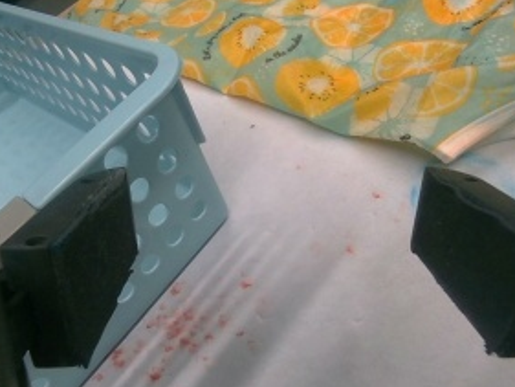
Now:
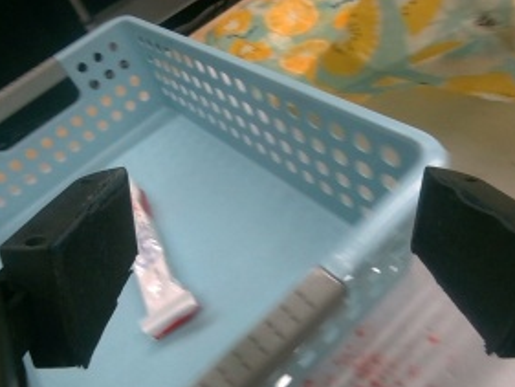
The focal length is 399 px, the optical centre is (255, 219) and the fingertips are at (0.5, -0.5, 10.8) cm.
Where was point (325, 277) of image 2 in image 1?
[19, 207]
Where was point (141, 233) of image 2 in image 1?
out of view
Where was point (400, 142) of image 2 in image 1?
[141, 59]
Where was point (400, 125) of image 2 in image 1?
[143, 42]
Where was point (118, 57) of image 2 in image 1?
out of view
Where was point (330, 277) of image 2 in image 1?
[27, 206]
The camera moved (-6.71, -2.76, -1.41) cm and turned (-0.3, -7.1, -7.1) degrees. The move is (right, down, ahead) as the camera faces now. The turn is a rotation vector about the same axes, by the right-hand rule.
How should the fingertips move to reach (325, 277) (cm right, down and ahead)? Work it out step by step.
In image 1: (19, 207)
Lens distortion: small
With the camera's turn undone = (19, 207) rotated by (0.3, 7.1, 7.1) degrees = (84, 181)
Parallax in x = 84 - 325 = -241 px
Pixels from centre = 84 - 255 = -171 px
Depth = (focal length * move right - pixels from centre * move ahead) / parallax = (399 * (-6.71) - (-171) * (-1.41)) / (-241) = (-2677.29 - 241.11) / (-241) = -2918.4 / (-241) = 12.1 cm
Right of the camera = (x - centre x) * depth / focal length = (325 - 255) * 12.1 / 399 = 2.1 cm
Down from the camera = (y - centre y) * depth / focal length = (277 - 219) * 12.1 / 399 = 1.8 cm
From the fingertips = (right, down, depth) - fingertips = (2.1, 1.8, 12.1) - (0.5, -0.5, 10.8) = (1.6, 2.3, 1.3) cm
Between the fingers? no
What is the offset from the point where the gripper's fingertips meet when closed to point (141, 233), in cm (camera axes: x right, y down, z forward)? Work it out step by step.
In image 1: out of view, so can't triangulate
Depth by eye: about 24.6 cm
Right of the camera = (x - centre x) * depth / focal length = (141 - 255) * 24.6 / 399 = -7.0 cm
Down from the camera = (y - centre y) * depth / focal length = (233 - 219) * 24.6 / 399 = 0.9 cm
From the fingertips = (right, down, depth) - fingertips = (-7.0, 0.9, 24.6) - (0.5, -0.5, 10.8) = (-7.5, 1.4, 13.8) cm
Between the fingers? no
